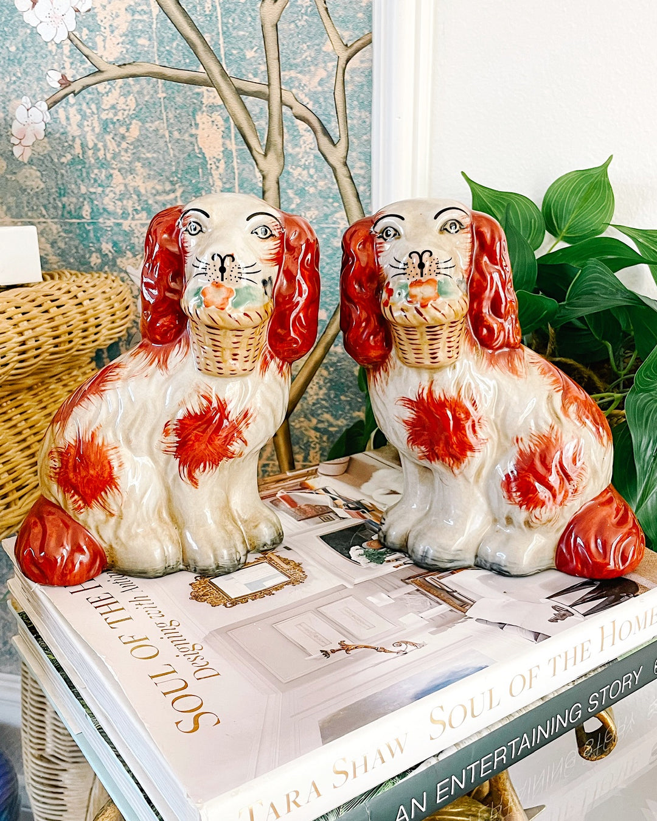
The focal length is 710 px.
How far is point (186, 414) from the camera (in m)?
0.55
